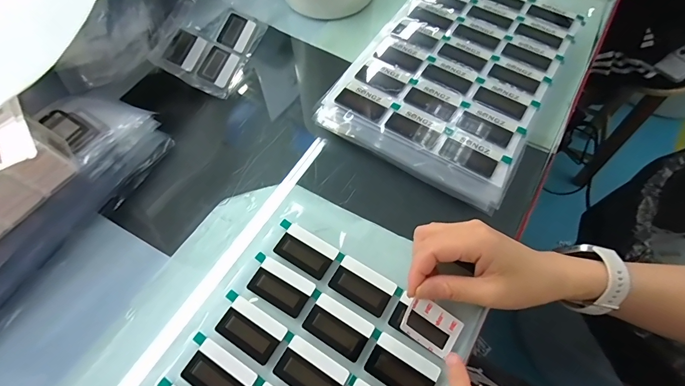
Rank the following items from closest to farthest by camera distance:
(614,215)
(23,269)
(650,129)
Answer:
(23,269), (614,215), (650,129)

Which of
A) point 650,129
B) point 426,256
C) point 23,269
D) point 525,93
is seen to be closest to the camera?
point 426,256

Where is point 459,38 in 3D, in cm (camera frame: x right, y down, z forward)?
(14.0, -18.4, 42.0)

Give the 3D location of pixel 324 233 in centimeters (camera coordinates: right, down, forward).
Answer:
(-1.8, 4.0, 34.9)

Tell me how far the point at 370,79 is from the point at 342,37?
0.157m

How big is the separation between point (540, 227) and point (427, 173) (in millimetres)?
1039

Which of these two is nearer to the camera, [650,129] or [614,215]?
[614,215]

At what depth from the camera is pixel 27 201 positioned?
0.966 ft

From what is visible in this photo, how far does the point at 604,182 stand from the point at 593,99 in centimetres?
55.8

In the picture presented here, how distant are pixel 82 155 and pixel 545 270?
16.52 inches

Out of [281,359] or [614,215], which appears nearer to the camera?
[281,359]

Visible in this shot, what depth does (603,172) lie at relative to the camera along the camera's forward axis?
1.534m

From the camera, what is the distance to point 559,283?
0.271 metres

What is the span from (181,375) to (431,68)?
38.6 centimetres

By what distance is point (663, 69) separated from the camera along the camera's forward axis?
30.69 inches

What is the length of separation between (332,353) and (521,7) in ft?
1.514

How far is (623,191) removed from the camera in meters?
0.647

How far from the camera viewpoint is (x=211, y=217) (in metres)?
0.358

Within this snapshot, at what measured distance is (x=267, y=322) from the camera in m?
0.301

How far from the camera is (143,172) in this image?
373mm

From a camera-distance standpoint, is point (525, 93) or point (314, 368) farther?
point (525, 93)

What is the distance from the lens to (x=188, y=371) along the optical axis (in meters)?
0.284

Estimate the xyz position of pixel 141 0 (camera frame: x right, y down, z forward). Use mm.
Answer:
(-215, -206, 378)
